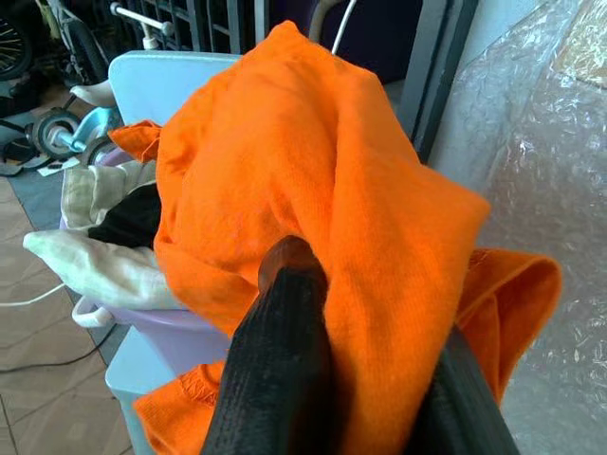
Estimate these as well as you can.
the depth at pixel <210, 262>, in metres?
about 0.109 metres

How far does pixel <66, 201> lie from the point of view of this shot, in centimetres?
about 34.7 centimetres

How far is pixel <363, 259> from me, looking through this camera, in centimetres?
about 6.1 centimetres

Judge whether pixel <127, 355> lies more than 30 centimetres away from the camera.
yep

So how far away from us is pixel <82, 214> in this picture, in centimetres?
about 34.6 centimetres

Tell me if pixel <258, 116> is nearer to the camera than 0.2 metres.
yep

